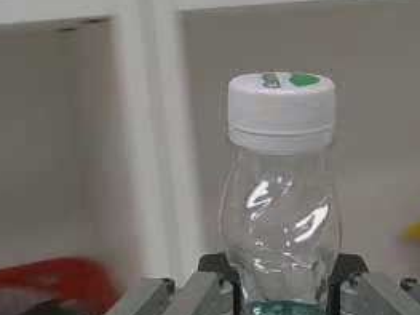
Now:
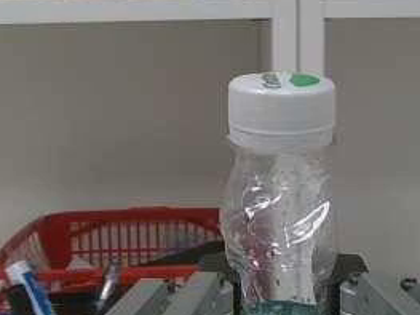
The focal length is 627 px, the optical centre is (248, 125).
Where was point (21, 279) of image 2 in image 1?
out of view
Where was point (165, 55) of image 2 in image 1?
out of view
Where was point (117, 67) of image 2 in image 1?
out of view
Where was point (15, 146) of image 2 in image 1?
out of view
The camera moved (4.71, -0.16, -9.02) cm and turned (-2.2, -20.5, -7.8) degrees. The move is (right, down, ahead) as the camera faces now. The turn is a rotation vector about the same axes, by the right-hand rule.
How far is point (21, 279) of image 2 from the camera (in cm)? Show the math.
Same point in image 1: out of view, so can't triangulate
Depth ~ 48.6 cm
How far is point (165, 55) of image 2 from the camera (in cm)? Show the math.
Same point in image 1: out of view, so can't triangulate
Depth ~ 69.4 cm
